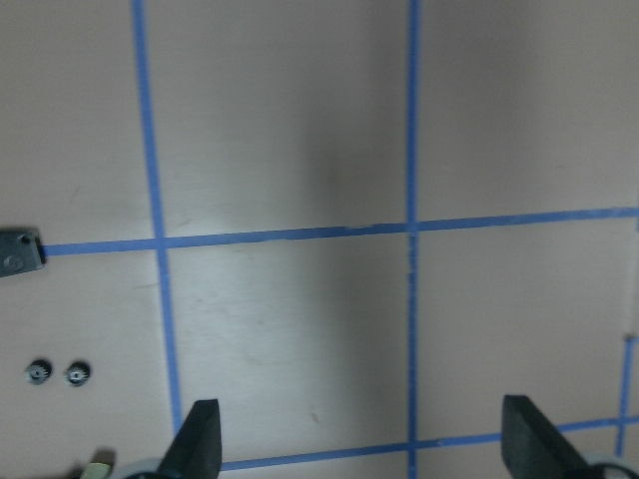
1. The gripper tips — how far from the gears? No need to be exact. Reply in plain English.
Close to 0.40 m.
